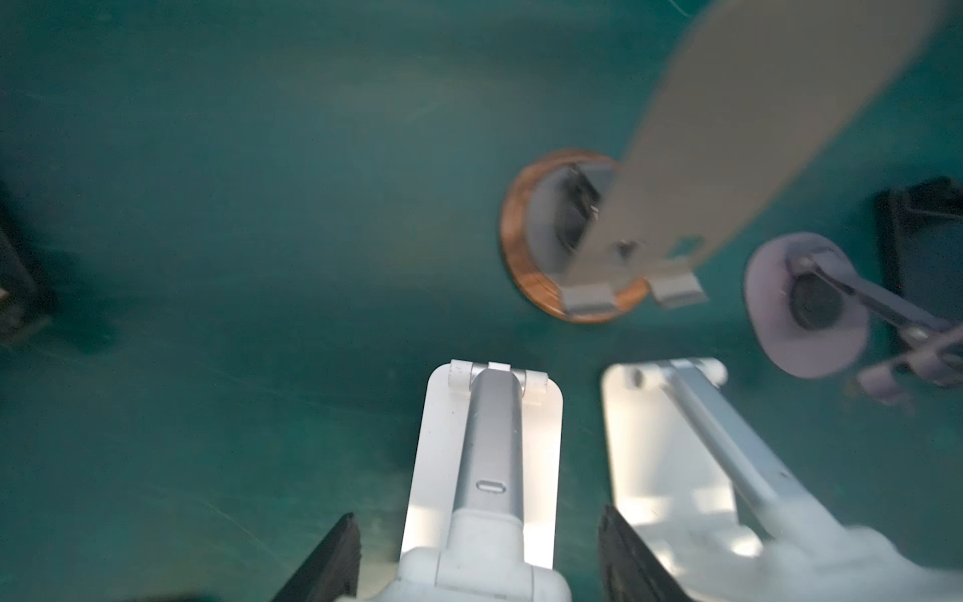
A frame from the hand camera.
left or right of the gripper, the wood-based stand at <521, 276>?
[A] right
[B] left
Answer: [A] right
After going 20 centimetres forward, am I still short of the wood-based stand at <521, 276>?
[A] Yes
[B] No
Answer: [B] No
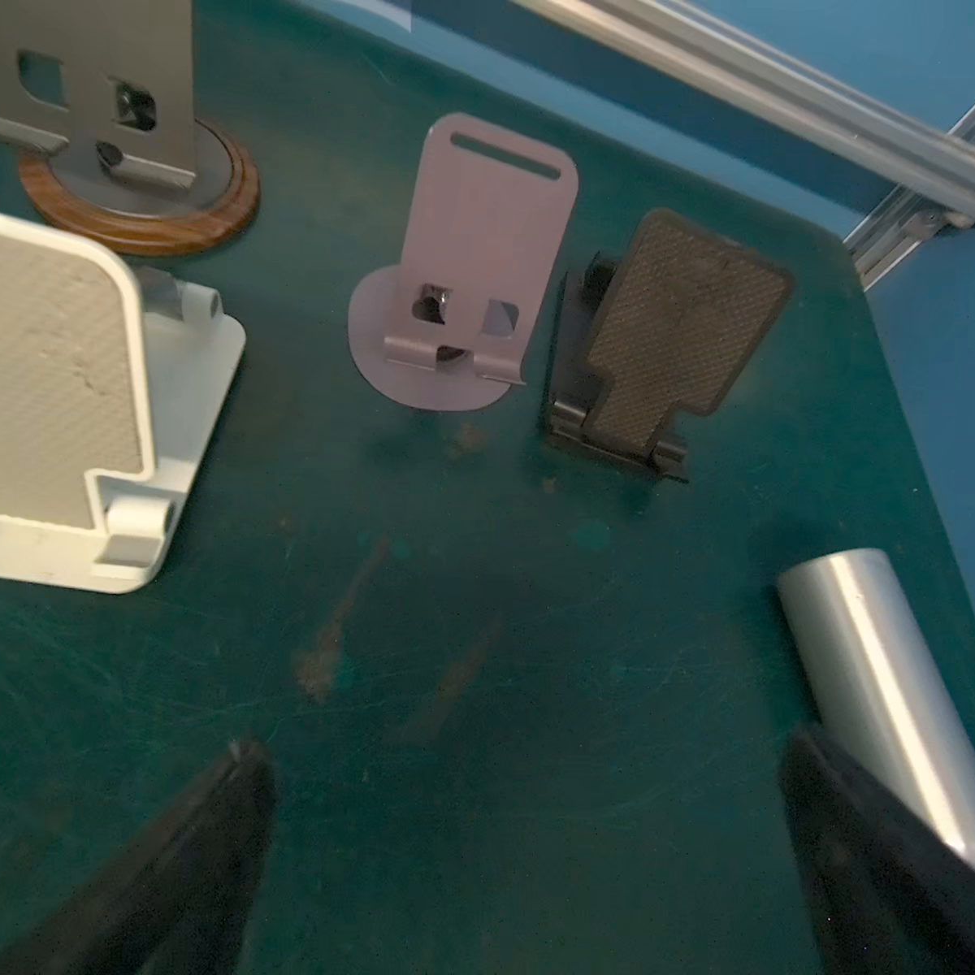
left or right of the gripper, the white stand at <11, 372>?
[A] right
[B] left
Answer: [B] left
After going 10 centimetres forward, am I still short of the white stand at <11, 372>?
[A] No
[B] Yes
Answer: [A] No
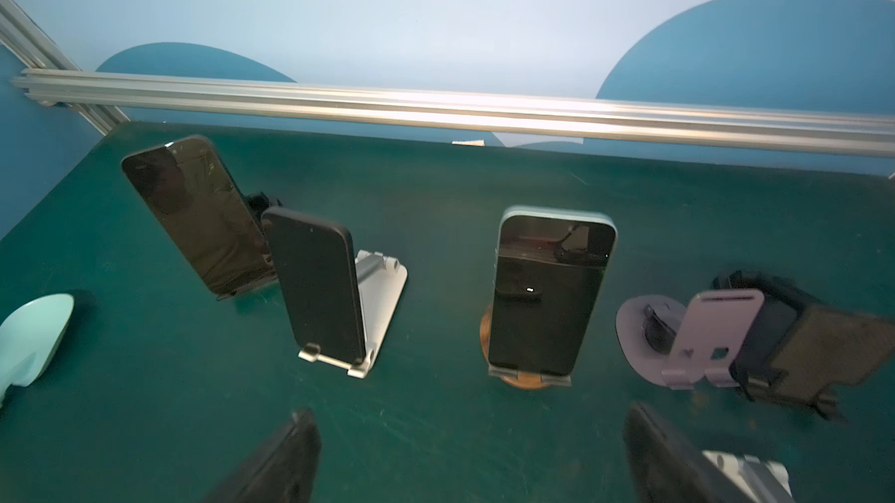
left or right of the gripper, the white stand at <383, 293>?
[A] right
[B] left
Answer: [B] left
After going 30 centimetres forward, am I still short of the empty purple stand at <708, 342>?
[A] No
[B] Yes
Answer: [A] No
